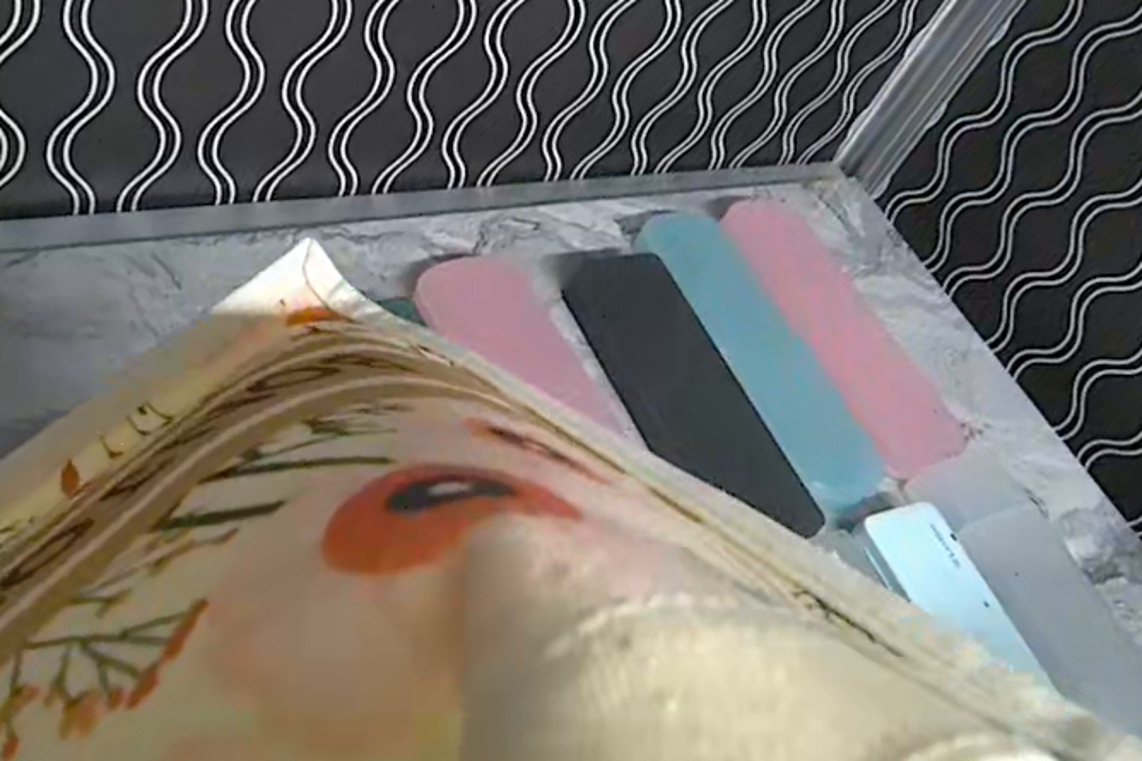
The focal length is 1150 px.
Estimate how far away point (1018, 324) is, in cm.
89.4
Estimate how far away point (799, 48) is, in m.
0.85
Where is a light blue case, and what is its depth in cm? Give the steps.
Pixel: (770, 358)
Opposite edges: (667, 214), (868, 505)
Size in pixels = sqrt((868 - 667)^2 + (505 - 214)^2) = 354 px
Physical size ≈ 22.1 cm
Depth = focal length * physical size / size in pixels = 1150 * 22.1 / 354 = 71.8 cm
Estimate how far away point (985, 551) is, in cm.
71.5
